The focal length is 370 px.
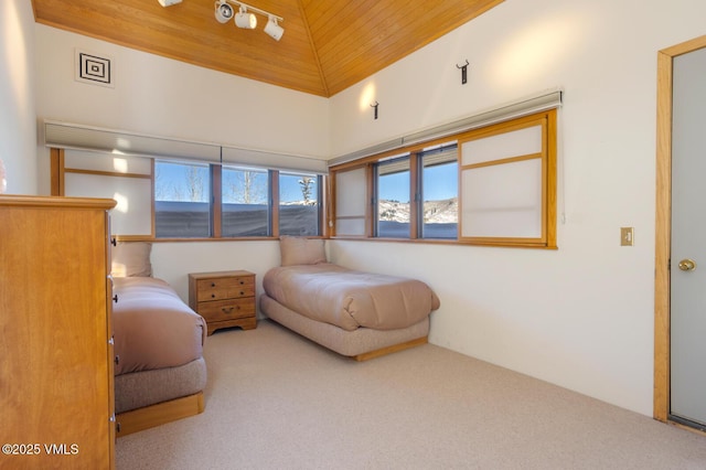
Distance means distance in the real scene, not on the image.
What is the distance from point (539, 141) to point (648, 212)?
2.79 feet

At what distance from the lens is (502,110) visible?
9.25ft

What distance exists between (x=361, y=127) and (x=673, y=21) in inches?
117

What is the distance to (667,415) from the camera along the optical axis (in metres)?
2.05

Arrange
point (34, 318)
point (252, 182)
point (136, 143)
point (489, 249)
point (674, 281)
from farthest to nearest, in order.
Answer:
point (252, 182), point (136, 143), point (489, 249), point (674, 281), point (34, 318)

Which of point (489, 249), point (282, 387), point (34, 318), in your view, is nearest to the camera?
point (34, 318)

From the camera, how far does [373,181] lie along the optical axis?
14.6 feet

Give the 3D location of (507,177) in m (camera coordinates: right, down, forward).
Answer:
(1.23, -0.46, 2.90)

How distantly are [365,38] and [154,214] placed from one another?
9.65 feet

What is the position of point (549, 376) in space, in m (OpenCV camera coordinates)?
(1.40, 1.01, 2.60)

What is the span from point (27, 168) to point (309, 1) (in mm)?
3071

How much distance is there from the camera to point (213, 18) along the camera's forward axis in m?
3.81

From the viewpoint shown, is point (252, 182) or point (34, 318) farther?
point (252, 182)

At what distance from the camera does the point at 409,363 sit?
2971mm

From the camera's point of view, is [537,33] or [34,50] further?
[34,50]

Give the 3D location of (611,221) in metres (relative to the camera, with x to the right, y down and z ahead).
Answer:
(1.63, -0.09, 2.30)

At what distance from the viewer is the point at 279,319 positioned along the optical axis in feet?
12.9

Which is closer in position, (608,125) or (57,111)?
(608,125)

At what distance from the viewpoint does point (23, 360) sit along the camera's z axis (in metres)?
1.10

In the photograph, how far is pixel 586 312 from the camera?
241cm

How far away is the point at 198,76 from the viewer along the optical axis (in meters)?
4.07

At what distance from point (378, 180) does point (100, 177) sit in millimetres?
2921

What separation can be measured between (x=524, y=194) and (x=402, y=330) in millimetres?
1512
